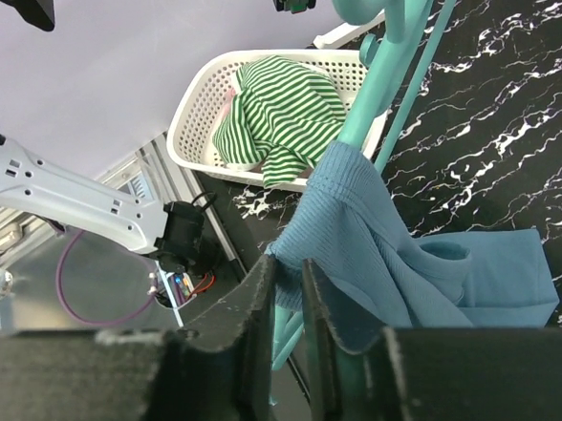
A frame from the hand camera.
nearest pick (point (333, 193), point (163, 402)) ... point (163, 402)
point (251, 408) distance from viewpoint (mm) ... 69
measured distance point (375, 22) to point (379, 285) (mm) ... 669
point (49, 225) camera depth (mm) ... 776
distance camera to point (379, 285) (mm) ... 168
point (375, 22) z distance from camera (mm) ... 698
